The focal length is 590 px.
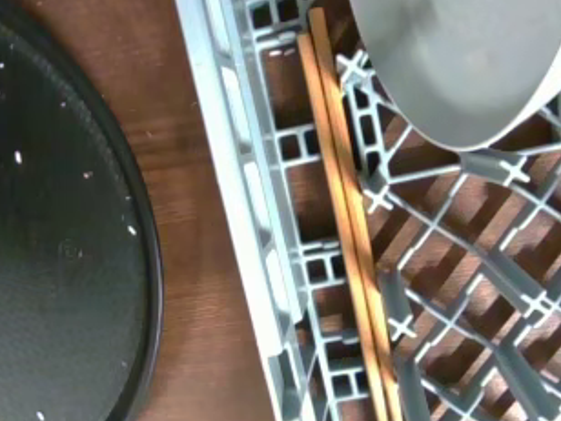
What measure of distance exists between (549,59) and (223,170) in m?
0.121

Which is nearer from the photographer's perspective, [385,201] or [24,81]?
[385,201]

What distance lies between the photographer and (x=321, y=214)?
0.327 meters

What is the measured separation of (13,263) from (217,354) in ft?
0.444

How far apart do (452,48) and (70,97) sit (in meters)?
0.210

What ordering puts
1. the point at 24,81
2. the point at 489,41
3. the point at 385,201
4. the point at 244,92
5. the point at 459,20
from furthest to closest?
the point at 24,81 → the point at 385,201 → the point at 244,92 → the point at 459,20 → the point at 489,41

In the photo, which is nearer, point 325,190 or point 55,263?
point 325,190

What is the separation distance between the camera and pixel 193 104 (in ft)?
1.090

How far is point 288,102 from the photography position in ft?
1.056

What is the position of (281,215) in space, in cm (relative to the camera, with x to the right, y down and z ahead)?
(0.0, 0.3, 29.0)

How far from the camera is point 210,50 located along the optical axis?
226mm

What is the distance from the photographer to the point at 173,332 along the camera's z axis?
35.3 cm

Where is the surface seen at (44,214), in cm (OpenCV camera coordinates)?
(-13.9, 0.2, 34.7)

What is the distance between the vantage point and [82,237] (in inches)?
13.65

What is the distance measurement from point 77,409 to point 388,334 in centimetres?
20.1

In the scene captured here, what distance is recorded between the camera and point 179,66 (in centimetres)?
33.0

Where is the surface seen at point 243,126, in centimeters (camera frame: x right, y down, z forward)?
(-1.6, -3.4, 24.8)

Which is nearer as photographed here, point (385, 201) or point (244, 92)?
point (244, 92)

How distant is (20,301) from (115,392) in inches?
3.17

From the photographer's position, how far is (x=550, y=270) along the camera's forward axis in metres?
0.320

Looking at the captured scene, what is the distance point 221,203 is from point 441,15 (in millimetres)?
156

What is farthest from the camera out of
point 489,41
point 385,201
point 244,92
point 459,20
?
point 385,201

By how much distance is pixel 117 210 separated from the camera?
13.43 inches
